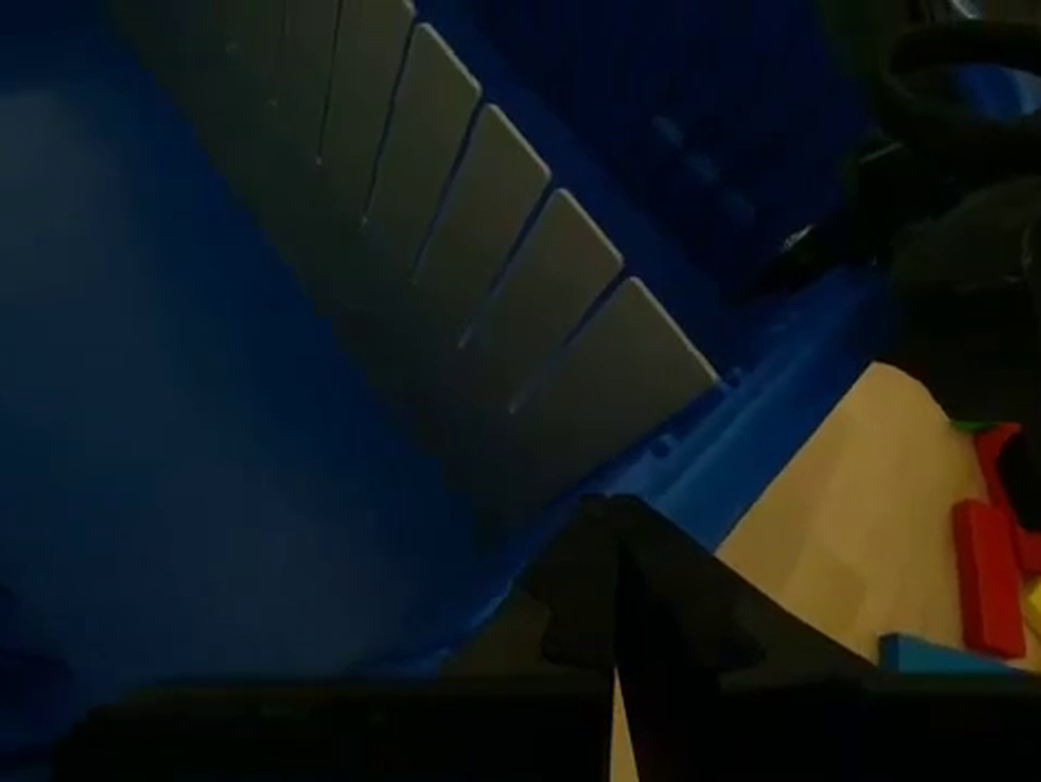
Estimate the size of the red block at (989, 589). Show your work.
Actual size ≈ 9.0 cm
Edges: (982, 504), (995, 653)
Size in pixels = √((995 - 982)² + (653 - 504)²) = 150 px
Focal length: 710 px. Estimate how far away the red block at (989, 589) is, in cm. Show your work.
Distance from the camera = focal length × actual size / size in pixels = 710 × 9.0 / 150 = 42.6 cm
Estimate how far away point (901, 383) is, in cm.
49.5
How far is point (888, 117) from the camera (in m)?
0.180
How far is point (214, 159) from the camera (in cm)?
33.7
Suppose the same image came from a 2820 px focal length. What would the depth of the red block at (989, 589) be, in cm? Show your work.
Distance from the camera = focal length × actual size / size in pixels = 2820 × 9.0 / 150 = 169.2 cm
